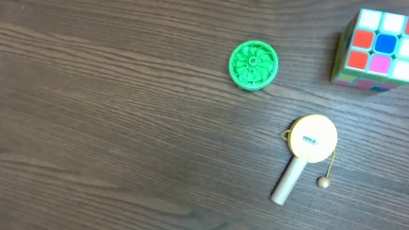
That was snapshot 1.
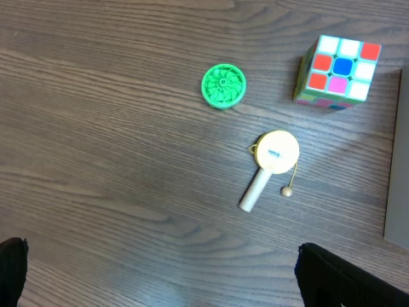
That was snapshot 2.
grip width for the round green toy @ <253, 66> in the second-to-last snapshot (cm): 5
